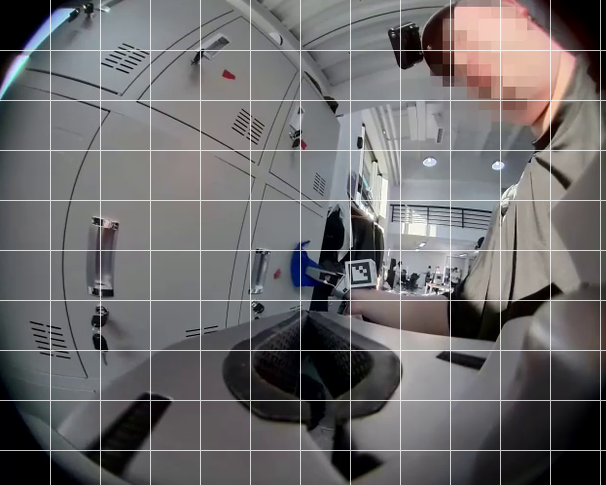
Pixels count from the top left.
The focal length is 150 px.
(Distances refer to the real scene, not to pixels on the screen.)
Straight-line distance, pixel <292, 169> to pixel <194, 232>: 29.0 centimeters.
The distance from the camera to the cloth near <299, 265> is 42.7 centimeters.
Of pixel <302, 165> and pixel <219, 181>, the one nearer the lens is pixel <219, 181>.
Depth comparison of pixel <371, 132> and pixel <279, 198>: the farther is pixel <371, 132>.
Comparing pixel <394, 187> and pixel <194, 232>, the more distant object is pixel <394, 187>.
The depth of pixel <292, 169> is 37.9 centimeters.
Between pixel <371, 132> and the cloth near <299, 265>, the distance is 444.6 centimeters.
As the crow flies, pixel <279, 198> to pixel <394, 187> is 552.5 centimeters.
